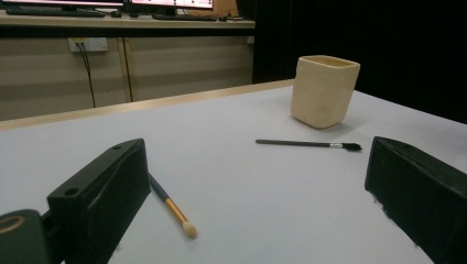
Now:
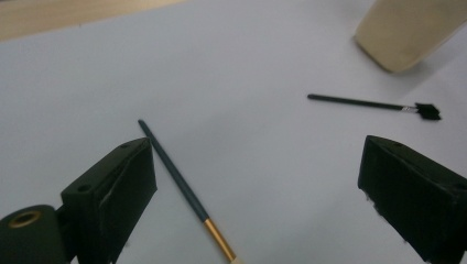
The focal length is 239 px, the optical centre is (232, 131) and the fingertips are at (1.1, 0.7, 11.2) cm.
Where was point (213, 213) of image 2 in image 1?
[173, 197]
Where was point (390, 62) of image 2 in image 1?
[315, 120]
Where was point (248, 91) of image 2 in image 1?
[211, 141]
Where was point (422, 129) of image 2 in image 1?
[349, 156]
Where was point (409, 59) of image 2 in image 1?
[324, 116]
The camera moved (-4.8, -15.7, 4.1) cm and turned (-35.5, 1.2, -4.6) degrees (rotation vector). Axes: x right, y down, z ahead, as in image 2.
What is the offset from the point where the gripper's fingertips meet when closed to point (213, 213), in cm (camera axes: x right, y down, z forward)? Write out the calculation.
Same point in image 1: (173, 197)
Lens distortion: small
Corrected for the turn = (173, 197) rotated by (35.5, -1.2, 4.6) degrees = (166, 38)
Parallax in y = 38 - 213 = -175 px
Pixels from centre = 38 - 131 = -93 px
Depth = (focal length × move down - pixels from centre × move ahead) / parallax = (239 × (-15.7) - (-93) × 4.1) / (-175) = (-3752.3 - (-381.3)) / (-175) = -3371 / (-175) = 19.3 cm
Right of the camera = (x - centre x) × depth / focal length = (213 - 232) × 19.3 / 239 = -1.5 cm
Down from the camera = (y - centre y) × depth / focal length = (213 - 131) × 19.3 / 239 = 6.6 cm
Offset = (right, down, depth) - fingertips = (-1.5, 6.6, 19.3) - (1.1, 0.7, 11.2) = (-2.6, 5.9, 8.1) cm
Between the fingers? no
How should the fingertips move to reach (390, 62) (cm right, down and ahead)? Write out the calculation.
Same point in image 1: (315, 120)
Lens distortion: small
Corrected for the turn = (315, 120) rotated by (35.5, -1.2, 4.6) degrees = (338, -46)
Parallax in y = -46 - 62 = -108 px
Pixels from centre = -46 - 131 = -177 px
Depth = (focal length × move down - pixels from centre × move ahead) / parallax = (239 × (-15.7) - (-177) × 4.1) / (-108) = (-3752.3 - (-725.7)) / (-108) = -3026.6 / (-108) = 28.0 cm
Right of the camera ≈ 18.7 cm
Down from the camera ≈ -8.3 cm
Offset = (right, down, depth) - fingertips = (18.7, -8.3, 28.0) - (1.1, 0.7, 11.2) = (17.6, -9.0, 16.8) cm
Between the fingers? no
